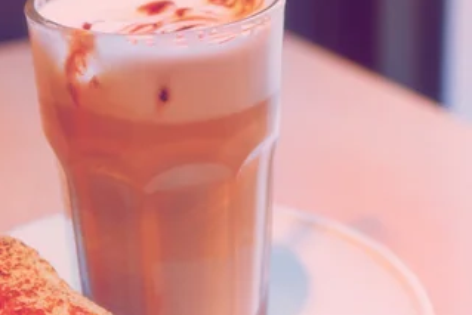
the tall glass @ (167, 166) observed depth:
50 centimetres
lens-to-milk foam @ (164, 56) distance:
48 centimetres
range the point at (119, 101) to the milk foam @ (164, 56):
2 centimetres
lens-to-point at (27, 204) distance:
64 centimetres
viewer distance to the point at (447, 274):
56 centimetres
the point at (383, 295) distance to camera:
53 centimetres
